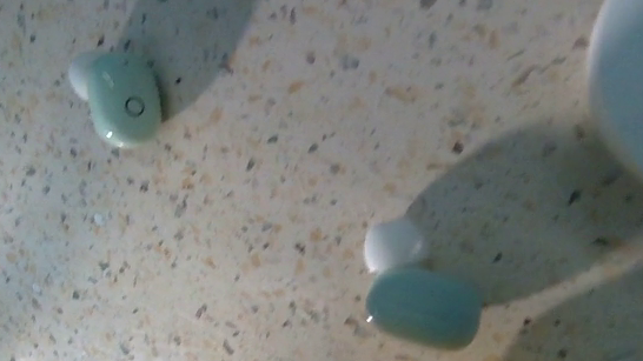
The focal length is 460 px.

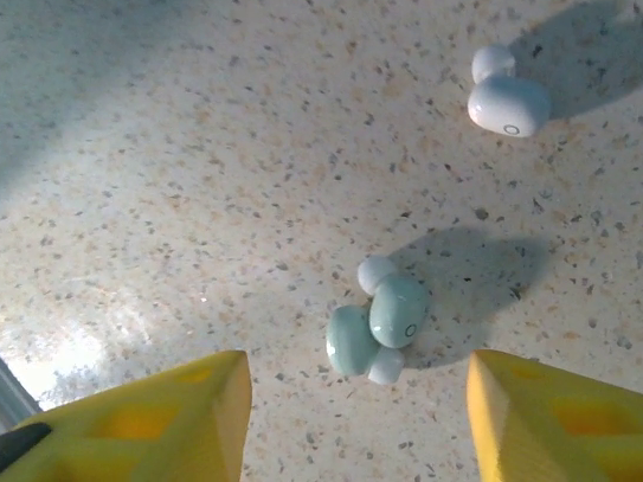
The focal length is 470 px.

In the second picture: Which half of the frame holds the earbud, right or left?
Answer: right
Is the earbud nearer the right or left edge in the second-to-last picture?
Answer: left
